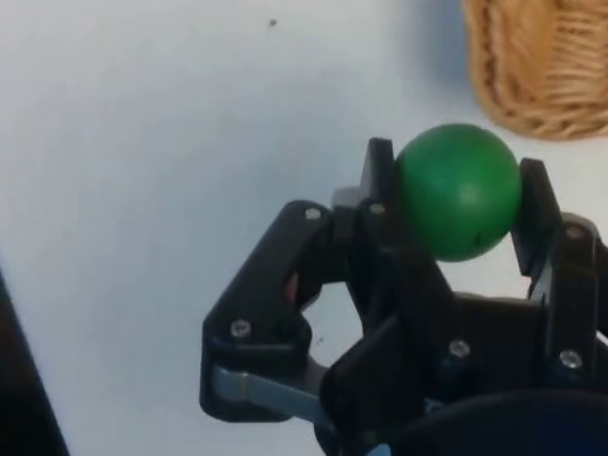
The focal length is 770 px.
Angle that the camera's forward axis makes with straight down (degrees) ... 32°
